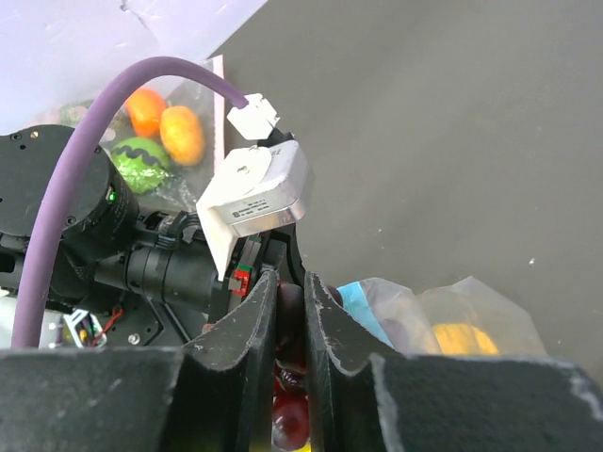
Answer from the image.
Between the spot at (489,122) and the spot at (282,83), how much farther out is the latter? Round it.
By about 13 centimeters.
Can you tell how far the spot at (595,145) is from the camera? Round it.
The depth is 39 centimeters.
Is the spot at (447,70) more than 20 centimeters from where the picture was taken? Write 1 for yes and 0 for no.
1
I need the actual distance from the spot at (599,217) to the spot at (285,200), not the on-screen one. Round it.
~36 centimeters
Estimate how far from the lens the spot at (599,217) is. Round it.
Somewhere near 36 centimeters.
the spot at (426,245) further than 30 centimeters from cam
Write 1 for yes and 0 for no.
1
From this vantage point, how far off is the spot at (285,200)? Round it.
Close to 17 centimeters.
